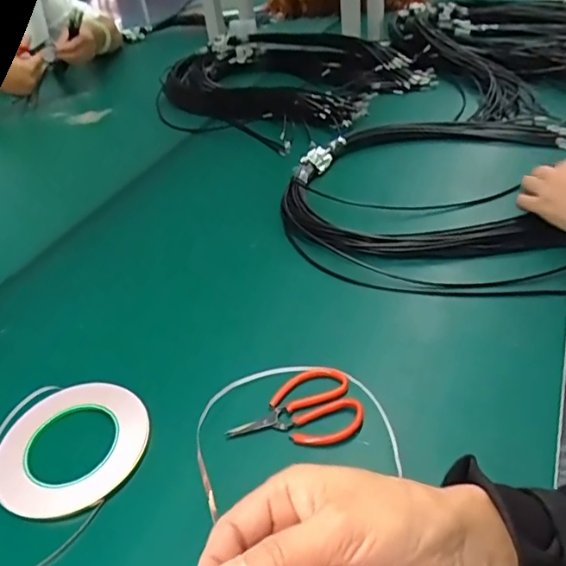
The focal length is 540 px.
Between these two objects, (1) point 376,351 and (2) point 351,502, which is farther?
(1) point 376,351

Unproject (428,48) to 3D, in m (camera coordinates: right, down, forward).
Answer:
(0.298, -0.480, 1.109)

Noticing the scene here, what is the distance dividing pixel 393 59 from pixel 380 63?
26 millimetres

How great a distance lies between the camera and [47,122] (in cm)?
105.2

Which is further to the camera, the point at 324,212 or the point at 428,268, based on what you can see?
the point at 324,212

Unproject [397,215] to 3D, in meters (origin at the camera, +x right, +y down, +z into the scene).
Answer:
(0.146, -0.086, 0.689)

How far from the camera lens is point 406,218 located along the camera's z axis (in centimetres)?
68.3

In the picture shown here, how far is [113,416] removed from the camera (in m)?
0.488

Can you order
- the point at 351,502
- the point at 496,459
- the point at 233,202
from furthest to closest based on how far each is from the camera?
the point at 233,202 > the point at 496,459 > the point at 351,502

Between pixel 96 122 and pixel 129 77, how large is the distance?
364 millimetres

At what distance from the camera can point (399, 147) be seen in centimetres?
83.7

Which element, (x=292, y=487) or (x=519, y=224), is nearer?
(x=292, y=487)

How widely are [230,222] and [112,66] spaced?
929 mm

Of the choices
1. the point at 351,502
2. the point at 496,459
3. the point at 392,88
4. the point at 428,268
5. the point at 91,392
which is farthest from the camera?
the point at 392,88

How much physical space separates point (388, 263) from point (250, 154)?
0.376m

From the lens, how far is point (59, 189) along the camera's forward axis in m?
0.942

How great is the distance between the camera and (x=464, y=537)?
0.250 m

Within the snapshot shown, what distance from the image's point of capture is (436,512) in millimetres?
242

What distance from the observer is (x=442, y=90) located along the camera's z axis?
105.2 cm

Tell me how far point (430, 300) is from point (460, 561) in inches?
13.73

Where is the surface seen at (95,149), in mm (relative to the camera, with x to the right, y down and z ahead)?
(-354, -251, 1020)

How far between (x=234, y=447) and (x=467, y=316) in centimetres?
26.7

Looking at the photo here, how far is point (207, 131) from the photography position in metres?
0.979
